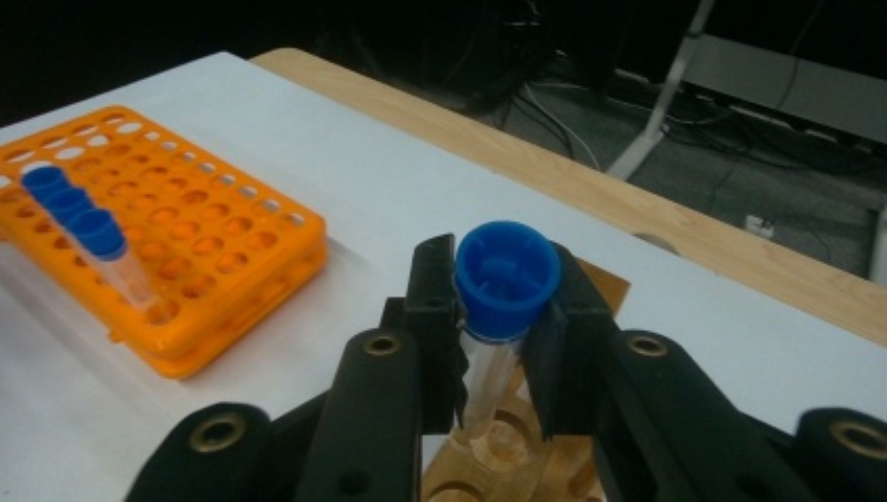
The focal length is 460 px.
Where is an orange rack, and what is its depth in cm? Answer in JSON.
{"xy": [226, 239], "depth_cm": 27.6}
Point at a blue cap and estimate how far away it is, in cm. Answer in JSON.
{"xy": [507, 256], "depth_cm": 8.6}
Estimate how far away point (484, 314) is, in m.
0.078
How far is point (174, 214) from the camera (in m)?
0.293
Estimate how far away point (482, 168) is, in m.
0.425
